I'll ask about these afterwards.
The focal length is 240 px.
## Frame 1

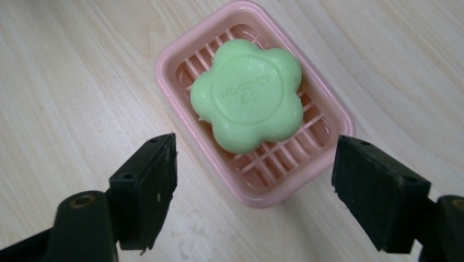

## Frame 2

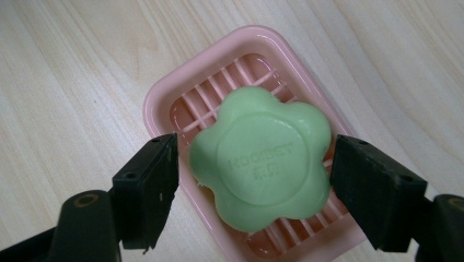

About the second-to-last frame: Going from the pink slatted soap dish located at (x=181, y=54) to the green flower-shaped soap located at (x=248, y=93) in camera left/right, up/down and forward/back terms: 0.043m to the right, 0.031m down and 0.032m back.
